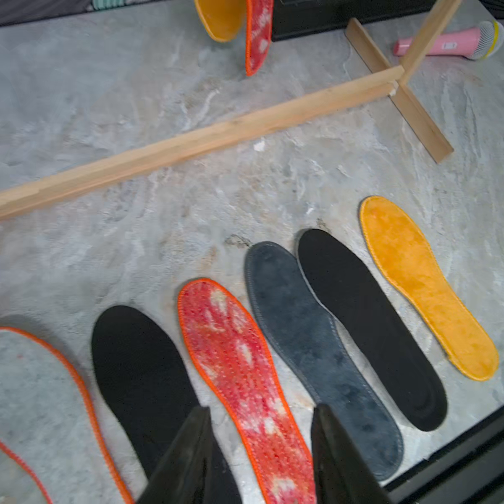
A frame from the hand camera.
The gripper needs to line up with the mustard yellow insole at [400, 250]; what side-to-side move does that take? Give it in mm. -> It's 179mm right.
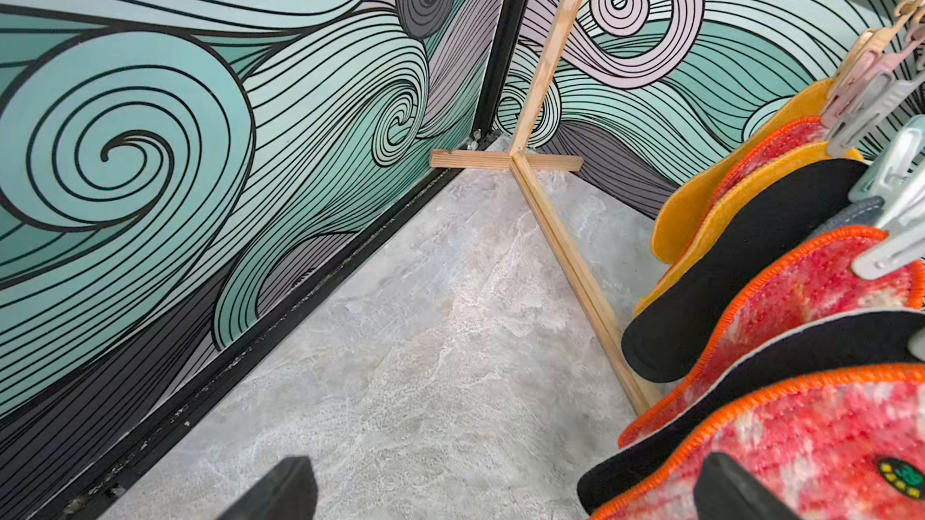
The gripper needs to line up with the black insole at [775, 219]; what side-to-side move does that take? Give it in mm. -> It's 163mm right.
